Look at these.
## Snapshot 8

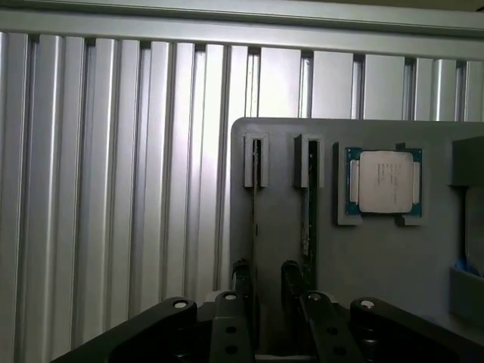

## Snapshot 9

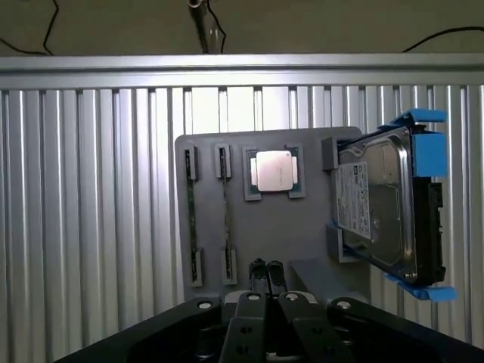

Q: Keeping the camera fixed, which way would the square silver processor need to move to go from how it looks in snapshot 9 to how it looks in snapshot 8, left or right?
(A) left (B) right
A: B
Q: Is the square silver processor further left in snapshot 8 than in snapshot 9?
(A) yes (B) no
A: B
